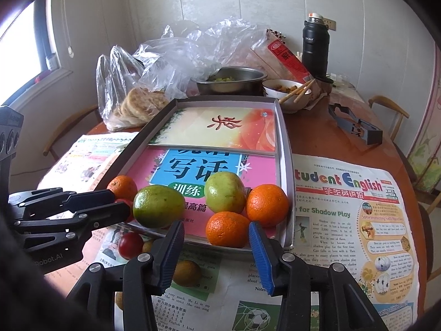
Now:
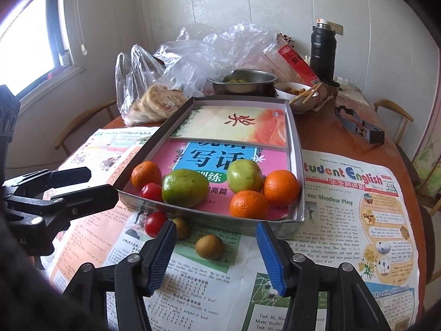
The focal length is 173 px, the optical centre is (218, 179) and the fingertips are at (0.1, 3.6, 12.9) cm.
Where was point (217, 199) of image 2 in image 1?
[195, 217]
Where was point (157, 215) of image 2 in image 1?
[130, 235]
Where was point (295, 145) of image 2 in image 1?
[285, 151]
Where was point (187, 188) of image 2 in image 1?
[158, 209]
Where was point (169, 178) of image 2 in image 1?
[140, 197]
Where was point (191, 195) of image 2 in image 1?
[162, 216]
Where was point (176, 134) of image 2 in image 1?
[155, 141]
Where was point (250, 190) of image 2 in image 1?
[229, 211]
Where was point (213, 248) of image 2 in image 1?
[189, 274]
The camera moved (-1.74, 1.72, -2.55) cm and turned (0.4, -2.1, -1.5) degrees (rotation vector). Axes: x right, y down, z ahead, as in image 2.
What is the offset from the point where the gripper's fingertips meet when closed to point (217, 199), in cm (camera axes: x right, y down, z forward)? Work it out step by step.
In image 1: (195, 217)
Lens distortion: small
Without the rotation = (195, 217) rotated by (-0.4, 2.1, 1.5) degrees = (200, 218)
Disparity in y = 218 - 199 = 19 px
Pixels from centre = 218 - 179 = 39 px
Depth = (focal length * move down - pixels from centre * move ahead) / disparity = (173 * 1.72 - 39 * (-2.55)) / 19 = (297.56 - (-99.45)) / 19 = 397.01 / 19 = 20.9 cm
Right of the camera = (x - centre x) * depth / focal length = (217 - 218) * 20.9 / 173 = -0.1 cm
Down from the camera = (y - centre y) * depth / focal length = (199 - 179) * 20.9 / 173 = 2.4 cm
From the fingertips = (right, down, depth) - fingertips = (-0.1, 2.4, 20.9) - (0.1, 3.6, 12.9) = (-0.2, -1.2, 8.0) cm
Is that point where the fingertips would close? no
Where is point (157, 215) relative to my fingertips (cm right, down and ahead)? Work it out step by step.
In image 1: (130, 235)
Lens distortion: too large to triangulate
Depth ~ 17.7 cm
Right of the camera ~ -6.6 cm
Down from the camera ~ 3.8 cm
From the fingertips = (right, down, depth) - fingertips = (-6.6, 3.8, 17.7) - (0.1, 3.6, 12.9) = (-6.7, 0.2, 4.8) cm
Is that point where the fingertips would close? no
